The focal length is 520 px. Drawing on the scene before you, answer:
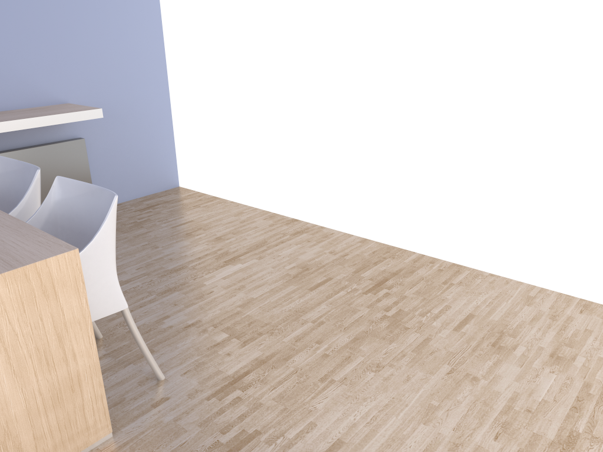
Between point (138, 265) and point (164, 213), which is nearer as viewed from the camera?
point (138, 265)

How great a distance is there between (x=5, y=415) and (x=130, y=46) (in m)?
3.24

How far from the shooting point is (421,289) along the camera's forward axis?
280 cm

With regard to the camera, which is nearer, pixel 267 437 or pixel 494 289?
pixel 267 437

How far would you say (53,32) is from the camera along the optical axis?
142 inches

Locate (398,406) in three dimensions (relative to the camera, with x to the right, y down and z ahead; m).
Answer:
(0.36, 0.67, 1.94)

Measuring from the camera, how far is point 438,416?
6.20 ft

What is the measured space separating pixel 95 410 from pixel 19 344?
1.28 ft

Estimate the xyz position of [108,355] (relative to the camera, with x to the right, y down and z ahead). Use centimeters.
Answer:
(-84, 57, 229)

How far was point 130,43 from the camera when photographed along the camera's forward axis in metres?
4.05

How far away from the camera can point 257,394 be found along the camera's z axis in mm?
2028

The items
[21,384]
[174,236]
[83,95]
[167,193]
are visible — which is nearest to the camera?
[21,384]

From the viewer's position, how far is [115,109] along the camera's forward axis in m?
4.08

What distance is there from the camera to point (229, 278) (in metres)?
2.97

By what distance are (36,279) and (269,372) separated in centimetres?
101

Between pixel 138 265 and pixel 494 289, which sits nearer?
pixel 494 289

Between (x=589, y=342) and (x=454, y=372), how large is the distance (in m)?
0.68

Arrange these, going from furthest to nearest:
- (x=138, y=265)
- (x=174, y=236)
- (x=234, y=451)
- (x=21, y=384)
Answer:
(x=174, y=236)
(x=138, y=265)
(x=234, y=451)
(x=21, y=384)

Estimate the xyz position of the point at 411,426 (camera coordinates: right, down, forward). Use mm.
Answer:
(389, 710, 1850)

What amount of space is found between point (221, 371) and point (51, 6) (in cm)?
287

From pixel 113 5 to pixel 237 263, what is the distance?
2.25 m

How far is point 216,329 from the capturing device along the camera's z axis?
2469 mm

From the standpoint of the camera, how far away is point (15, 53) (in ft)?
11.3
